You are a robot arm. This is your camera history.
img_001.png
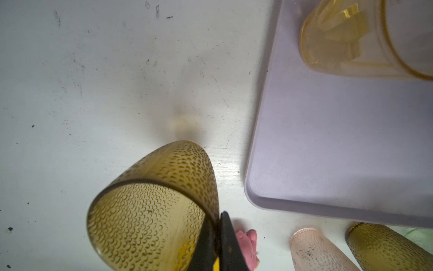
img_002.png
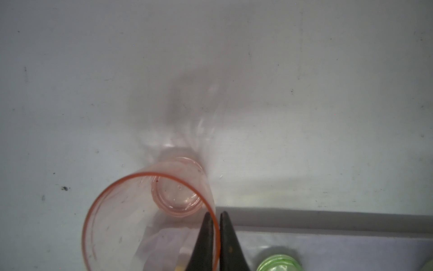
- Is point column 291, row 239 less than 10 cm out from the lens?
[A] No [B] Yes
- [A] No
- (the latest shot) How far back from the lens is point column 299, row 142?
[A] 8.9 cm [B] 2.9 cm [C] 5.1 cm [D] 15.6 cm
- [D] 15.6 cm
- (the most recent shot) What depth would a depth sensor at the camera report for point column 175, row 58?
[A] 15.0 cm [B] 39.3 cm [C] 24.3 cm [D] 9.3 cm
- [A] 15.0 cm
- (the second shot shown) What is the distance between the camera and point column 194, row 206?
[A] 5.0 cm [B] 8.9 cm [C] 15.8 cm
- [C] 15.8 cm
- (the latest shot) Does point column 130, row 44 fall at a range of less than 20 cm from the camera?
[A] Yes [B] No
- [A] Yes
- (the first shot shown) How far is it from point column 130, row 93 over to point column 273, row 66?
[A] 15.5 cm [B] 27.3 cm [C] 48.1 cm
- [A] 15.5 cm
